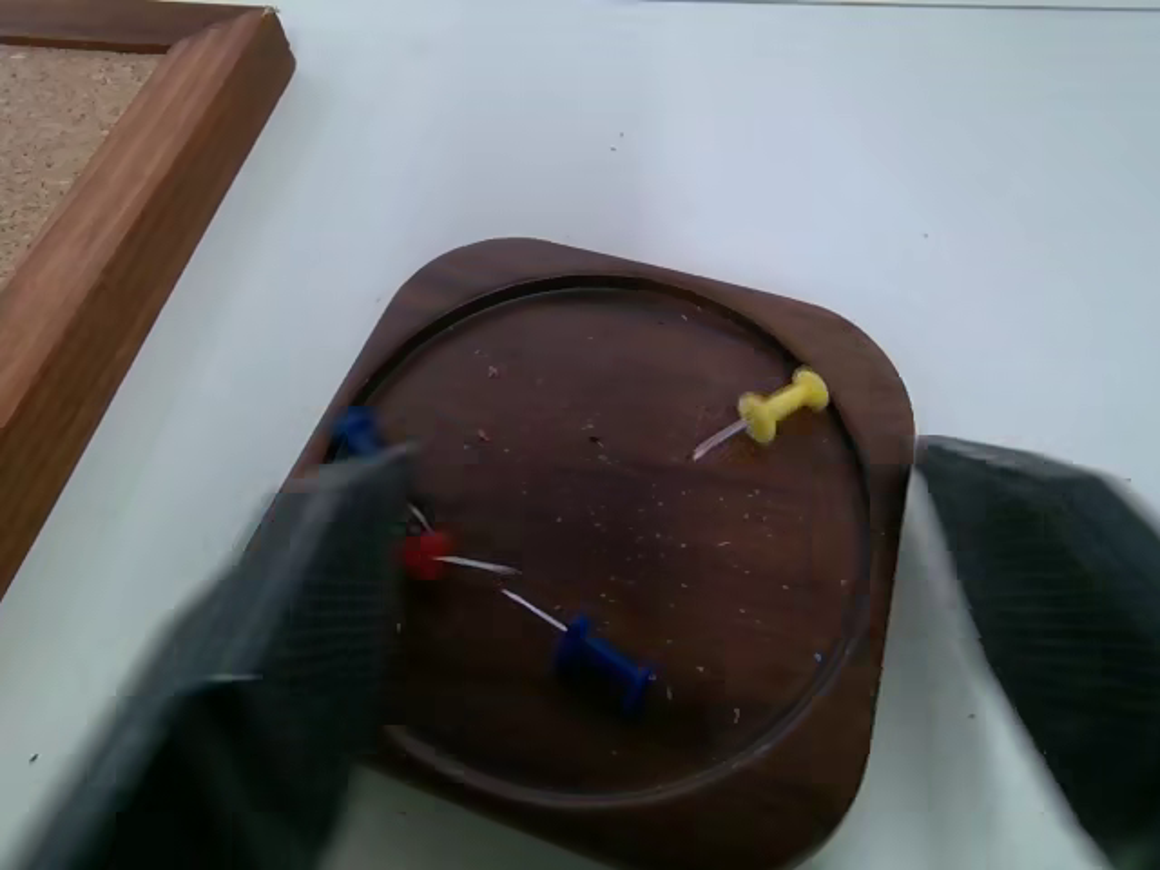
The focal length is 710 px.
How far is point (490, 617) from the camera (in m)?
0.097
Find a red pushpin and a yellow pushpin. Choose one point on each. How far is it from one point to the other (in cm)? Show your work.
Red pushpin: pixel (428, 553), depth ≈ 10.2 cm
Yellow pushpin: pixel (782, 405), depth ≈ 10.7 cm
Offset in the image plane ≈ 5.6 cm
Depth offset = 10.7 - 10.2 = 0.5 cm
Straight-line distance = √(offset in the image plane² + depth offset²) = √(5.6² + 0.5²) = 5.6 cm
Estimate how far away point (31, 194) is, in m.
0.141
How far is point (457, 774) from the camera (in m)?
0.085
